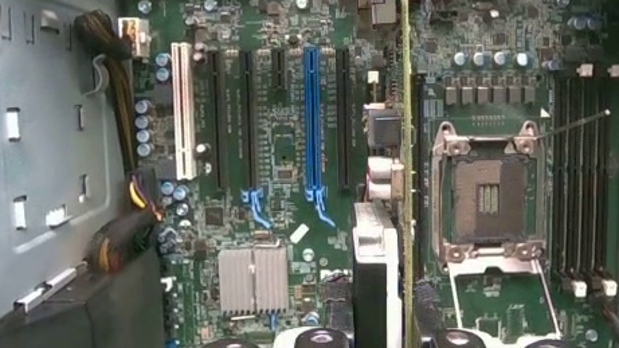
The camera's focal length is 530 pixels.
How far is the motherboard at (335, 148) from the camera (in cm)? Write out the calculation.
Real span: about 31.7 cm
Opposite edges: (137, 150), (617, 147)
Span in the image = sqrt((617 - 137)^2 + (150 - 147)^2) = 480 px
Depth = focal length * real span / span in the image = 530 * 31.7 / 480 = 35.0 cm
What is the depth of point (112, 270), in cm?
27.8
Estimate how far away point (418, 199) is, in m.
0.35
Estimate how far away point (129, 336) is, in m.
0.28
